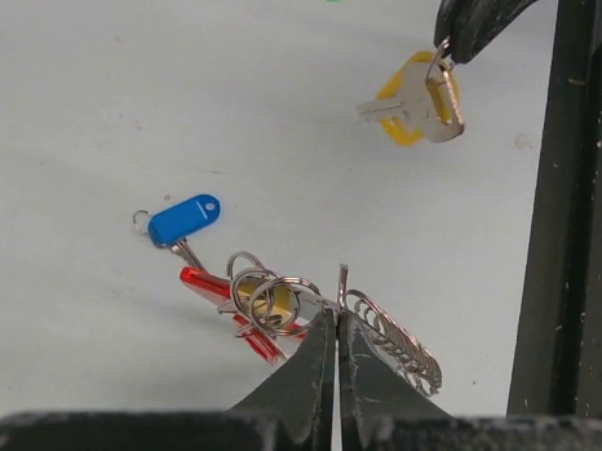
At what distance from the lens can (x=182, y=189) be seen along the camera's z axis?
35.1 centimetres

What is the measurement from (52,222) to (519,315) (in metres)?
0.314

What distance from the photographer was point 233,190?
35.1 centimetres

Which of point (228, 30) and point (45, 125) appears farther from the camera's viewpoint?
point (228, 30)

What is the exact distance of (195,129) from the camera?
1.205ft

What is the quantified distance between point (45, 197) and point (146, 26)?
5.87 inches

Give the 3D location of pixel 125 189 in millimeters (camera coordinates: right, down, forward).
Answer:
(-116, -24, 350)

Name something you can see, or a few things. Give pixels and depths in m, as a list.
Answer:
- blue-headed key (185, 220): 0.337 m

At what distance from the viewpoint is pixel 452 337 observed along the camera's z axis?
0.315m

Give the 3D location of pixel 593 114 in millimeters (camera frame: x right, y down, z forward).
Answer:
(228, -87, 381)

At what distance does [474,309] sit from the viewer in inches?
12.70

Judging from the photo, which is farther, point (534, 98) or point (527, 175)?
point (534, 98)

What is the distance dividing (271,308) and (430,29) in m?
0.320

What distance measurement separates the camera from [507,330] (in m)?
0.317

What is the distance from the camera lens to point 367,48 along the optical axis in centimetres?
39.5

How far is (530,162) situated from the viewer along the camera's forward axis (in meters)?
0.363

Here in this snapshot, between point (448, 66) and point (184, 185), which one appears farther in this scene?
point (184, 185)

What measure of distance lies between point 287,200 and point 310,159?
3.6 cm
